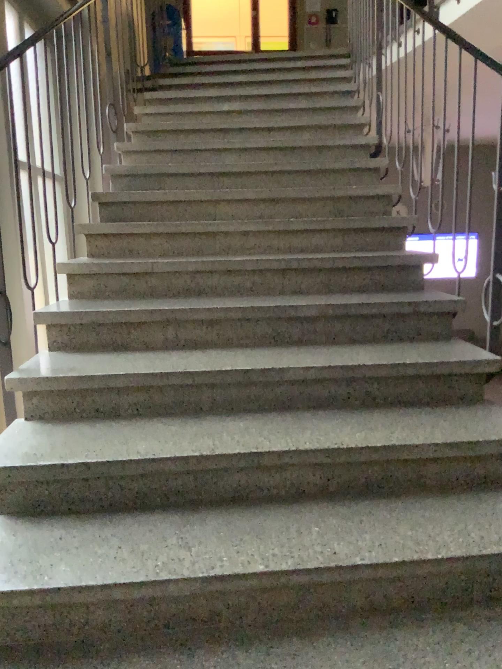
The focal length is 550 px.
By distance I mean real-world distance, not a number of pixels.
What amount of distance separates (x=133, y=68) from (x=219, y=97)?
2.18ft

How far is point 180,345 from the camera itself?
82.7 inches

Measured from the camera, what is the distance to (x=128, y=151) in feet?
11.4

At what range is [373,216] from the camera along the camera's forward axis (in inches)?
108

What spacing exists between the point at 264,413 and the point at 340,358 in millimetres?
322

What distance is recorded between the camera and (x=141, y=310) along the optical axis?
6.88 ft

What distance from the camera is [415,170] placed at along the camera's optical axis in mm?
2646

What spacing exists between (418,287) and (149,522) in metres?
1.45

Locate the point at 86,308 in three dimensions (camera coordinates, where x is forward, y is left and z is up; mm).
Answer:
(2127, 632, 73)

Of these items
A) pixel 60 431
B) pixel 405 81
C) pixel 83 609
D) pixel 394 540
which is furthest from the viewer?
pixel 405 81

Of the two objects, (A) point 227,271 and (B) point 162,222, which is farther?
(B) point 162,222

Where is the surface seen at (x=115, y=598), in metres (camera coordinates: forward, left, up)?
(1.27, 0.31, -0.63)

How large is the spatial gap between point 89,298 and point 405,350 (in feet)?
4.29

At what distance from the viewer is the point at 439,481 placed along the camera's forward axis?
1.60 m

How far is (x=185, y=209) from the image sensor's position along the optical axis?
285 centimetres

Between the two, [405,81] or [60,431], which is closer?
[60,431]

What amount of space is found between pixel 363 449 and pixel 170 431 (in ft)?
1.87

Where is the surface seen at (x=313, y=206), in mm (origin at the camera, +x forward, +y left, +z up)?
(2859, -331, 627)

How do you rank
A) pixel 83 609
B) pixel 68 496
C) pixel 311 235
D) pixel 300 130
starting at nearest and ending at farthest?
pixel 83 609, pixel 68 496, pixel 311 235, pixel 300 130

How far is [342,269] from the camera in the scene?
237 centimetres

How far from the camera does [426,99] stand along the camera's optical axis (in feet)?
8.13

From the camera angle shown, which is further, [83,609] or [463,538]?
[463,538]

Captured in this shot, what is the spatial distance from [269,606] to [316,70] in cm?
418
